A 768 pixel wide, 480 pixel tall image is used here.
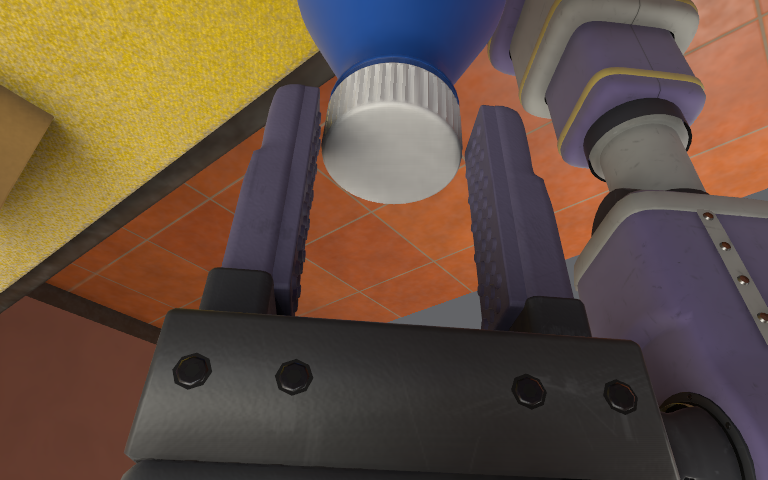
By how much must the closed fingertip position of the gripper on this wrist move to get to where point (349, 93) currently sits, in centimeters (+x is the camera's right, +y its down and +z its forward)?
(-1.2, -0.6, -0.4)

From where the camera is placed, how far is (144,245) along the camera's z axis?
7.387 feet

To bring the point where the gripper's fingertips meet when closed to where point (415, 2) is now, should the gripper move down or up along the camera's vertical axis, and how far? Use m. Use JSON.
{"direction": "up", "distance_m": 0.035}

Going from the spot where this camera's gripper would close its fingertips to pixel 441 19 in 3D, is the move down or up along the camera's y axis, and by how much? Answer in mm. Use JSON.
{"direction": "up", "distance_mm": 32}

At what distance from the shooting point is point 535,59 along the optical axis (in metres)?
0.743

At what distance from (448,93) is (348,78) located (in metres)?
0.026

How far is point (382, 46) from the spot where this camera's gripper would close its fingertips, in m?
0.023

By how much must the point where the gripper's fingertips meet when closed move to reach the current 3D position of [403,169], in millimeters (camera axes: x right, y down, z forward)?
(2, 11, 5)

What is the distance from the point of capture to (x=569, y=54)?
0.697 m

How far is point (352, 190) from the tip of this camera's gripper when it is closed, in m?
0.024

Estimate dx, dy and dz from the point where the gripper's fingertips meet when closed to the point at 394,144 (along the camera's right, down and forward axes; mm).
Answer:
(-1, 6, -2)

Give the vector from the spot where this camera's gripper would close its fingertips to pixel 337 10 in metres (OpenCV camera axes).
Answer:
(-0.017, -0.037, 0.021)

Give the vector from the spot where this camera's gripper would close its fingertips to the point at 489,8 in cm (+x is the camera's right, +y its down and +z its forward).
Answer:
(3.0, -4.4, 3.4)

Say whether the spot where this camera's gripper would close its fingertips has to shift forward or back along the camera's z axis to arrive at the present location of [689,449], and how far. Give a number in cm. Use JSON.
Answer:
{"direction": "forward", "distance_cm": 20.9}

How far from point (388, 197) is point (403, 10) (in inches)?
2.00

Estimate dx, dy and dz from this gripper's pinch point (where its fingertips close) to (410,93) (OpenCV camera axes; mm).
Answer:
(3, -5, -8)

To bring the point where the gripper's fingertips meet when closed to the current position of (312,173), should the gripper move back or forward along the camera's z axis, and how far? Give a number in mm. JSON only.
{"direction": "back", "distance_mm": 19}

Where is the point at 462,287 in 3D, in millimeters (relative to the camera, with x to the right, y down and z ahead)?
(388, 235, 2513)

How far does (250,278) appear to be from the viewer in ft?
0.271

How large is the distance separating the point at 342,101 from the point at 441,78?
0.027m
